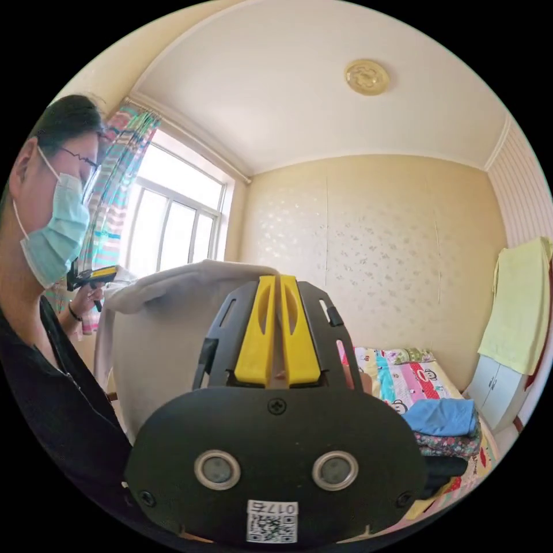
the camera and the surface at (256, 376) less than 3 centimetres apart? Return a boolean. false
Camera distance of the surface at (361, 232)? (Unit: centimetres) It's roughly 167.7 centimetres from the lens.
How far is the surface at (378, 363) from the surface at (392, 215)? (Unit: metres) ~1.601 metres
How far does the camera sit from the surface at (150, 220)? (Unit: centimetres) The surface at (150, 220) sits about 149.2 centimetres away.
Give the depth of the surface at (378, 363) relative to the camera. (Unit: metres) It's 1.215 metres away.
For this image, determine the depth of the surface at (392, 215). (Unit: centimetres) Somewhere near 148.2 centimetres.
